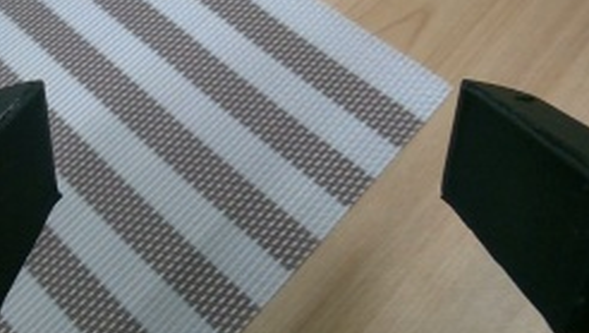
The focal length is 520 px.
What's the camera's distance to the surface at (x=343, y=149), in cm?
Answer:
14.7 centimetres.
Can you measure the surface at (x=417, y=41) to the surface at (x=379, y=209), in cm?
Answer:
5.5 centimetres.
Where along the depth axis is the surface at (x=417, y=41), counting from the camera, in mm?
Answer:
162 millimetres.
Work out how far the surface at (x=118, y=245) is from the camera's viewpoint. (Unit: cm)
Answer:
13.3 centimetres.
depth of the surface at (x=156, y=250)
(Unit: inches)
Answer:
5.3 inches.
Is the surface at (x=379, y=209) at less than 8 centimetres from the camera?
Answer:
No.
